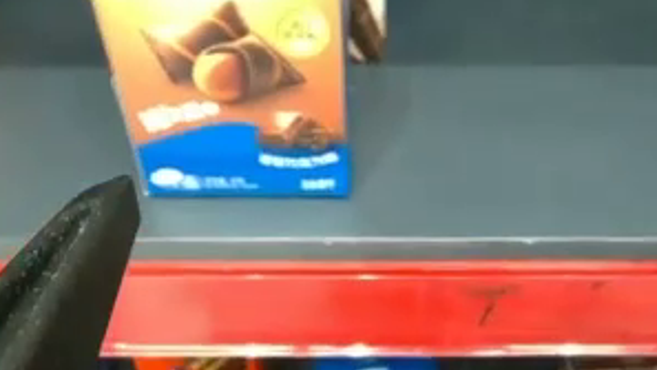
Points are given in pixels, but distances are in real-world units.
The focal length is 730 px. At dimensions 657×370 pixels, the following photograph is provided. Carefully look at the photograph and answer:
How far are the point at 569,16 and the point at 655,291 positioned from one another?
0.195 meters

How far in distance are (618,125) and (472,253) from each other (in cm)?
10.9

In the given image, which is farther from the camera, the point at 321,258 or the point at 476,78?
the point at 476,78

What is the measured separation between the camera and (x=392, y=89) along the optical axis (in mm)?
373

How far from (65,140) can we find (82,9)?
4.92 inches

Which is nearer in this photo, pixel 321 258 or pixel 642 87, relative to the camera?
pixel 321 258

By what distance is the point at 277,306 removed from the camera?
0.990ft

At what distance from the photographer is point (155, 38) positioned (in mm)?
271

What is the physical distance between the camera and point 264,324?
30.6 centimetres

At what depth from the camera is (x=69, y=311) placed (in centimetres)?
9.9

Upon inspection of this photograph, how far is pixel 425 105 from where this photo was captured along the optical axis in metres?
0.362

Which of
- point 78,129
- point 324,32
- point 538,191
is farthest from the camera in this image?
point 78,129

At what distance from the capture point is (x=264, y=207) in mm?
315

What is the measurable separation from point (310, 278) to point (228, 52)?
0.308ft

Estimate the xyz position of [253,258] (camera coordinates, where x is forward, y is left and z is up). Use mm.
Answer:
(304, 31, -31)

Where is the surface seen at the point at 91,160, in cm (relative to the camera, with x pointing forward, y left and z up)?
(34.6, 11.0, 1.1)

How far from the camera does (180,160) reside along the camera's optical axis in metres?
0.311

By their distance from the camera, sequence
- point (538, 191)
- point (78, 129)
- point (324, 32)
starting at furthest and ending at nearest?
point (78, 129) > point (538, 191) > point (324, 32)

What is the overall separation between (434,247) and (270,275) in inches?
2.68

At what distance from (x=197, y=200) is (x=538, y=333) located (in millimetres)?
156

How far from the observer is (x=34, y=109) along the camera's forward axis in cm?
37.7

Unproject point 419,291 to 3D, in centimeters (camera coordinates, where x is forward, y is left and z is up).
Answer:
(29.1, -3.7, -4.3)

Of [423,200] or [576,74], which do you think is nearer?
[423,200]
